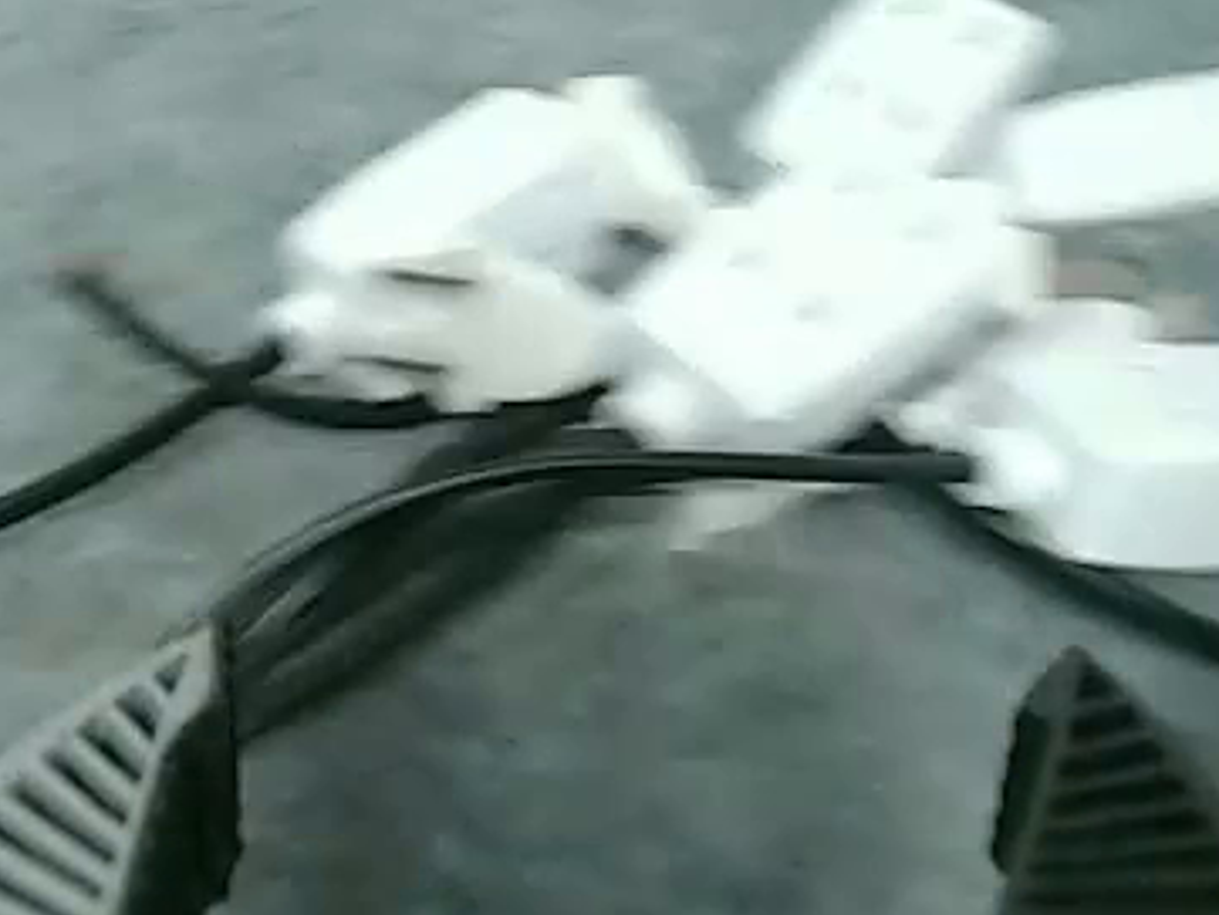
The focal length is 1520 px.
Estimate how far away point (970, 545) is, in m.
0.190
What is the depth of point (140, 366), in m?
0.212
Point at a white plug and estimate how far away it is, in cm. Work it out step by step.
Pixel: (913, 65)
Opposite edges: (819, 32), (985, 147)
Size in the image = √((985 − 819)² + (147 − 32)²) = 202 px
Real size ≈ 2.9 cm
Distance from the camera = focal length × real size ÷ size in the image = 1520 × 2.9 ÷ 202 = 21.8 cm
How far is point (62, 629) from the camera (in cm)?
18.8
